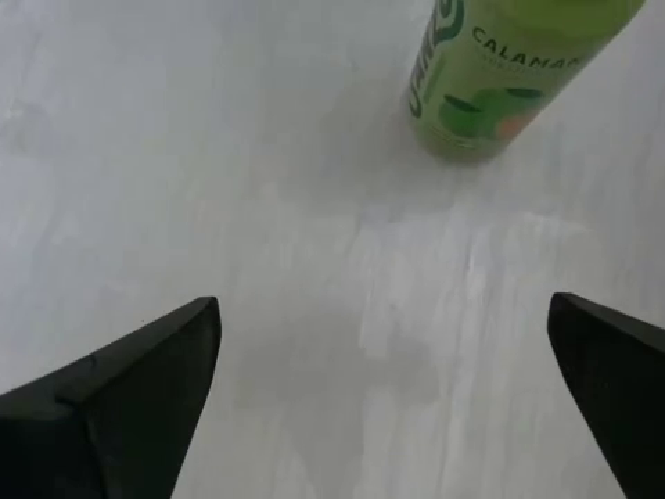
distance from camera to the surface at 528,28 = 14.3 cm
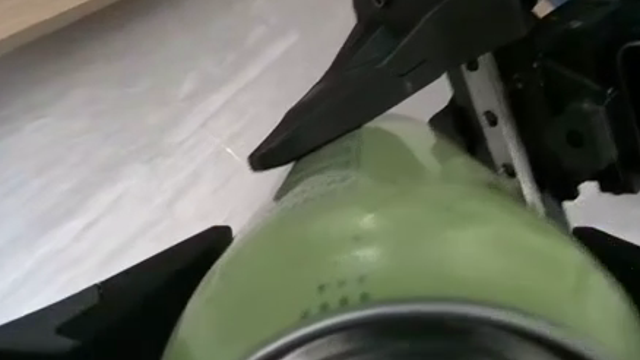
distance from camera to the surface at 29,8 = 25.3 cm
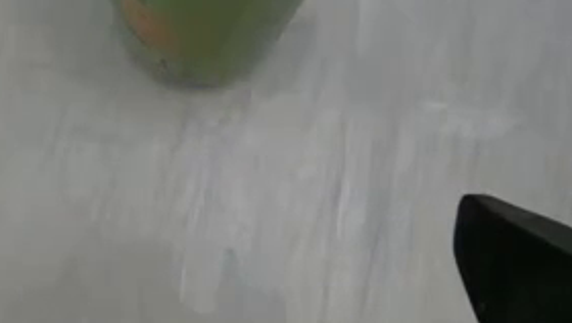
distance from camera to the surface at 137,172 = 23.5 cm
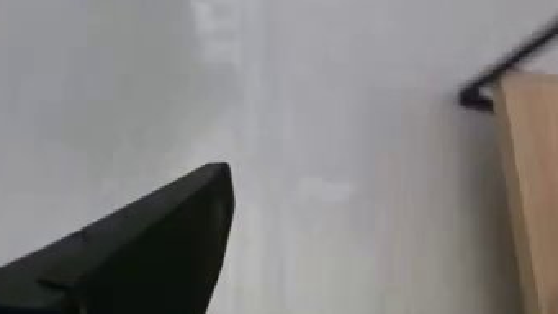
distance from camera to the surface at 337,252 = 29.6 cm
